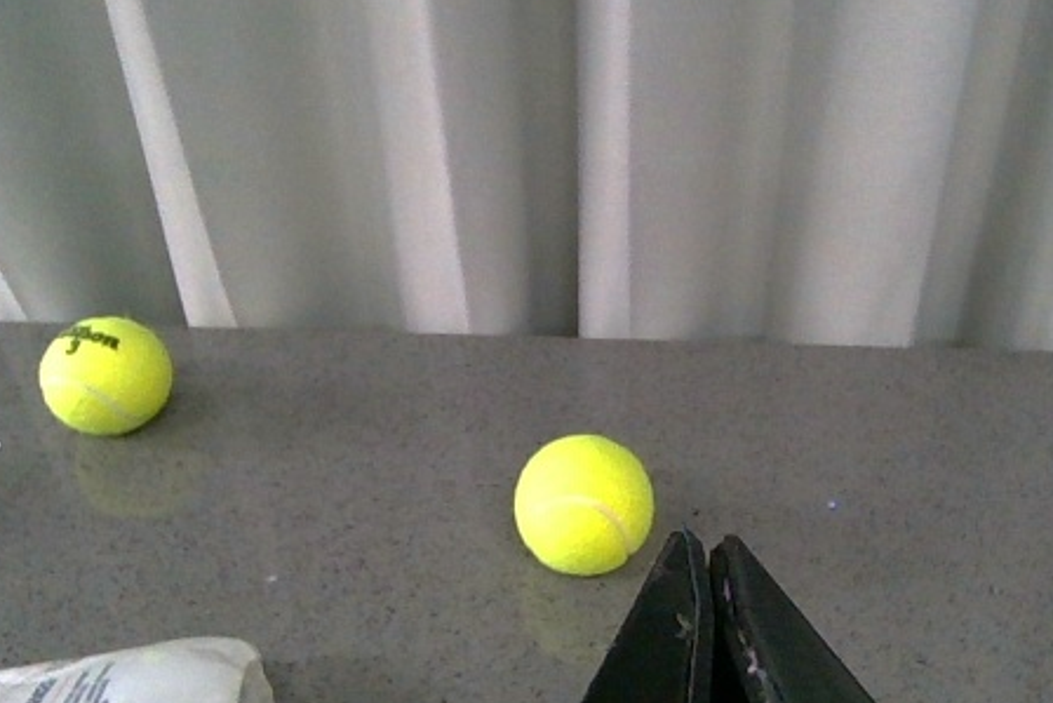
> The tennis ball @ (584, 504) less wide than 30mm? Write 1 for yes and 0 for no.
0
